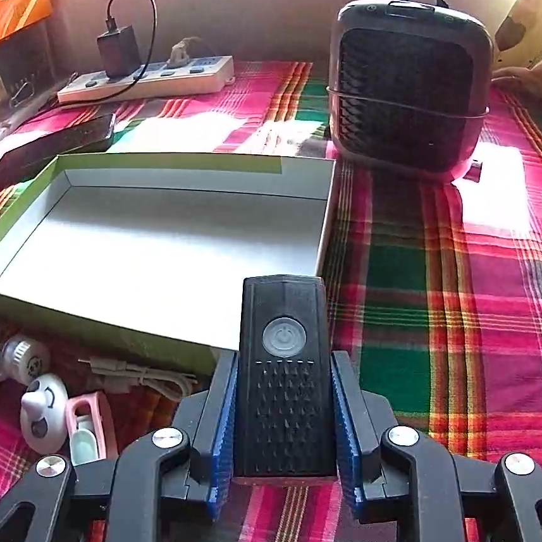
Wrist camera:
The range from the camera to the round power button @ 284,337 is 4 inches.
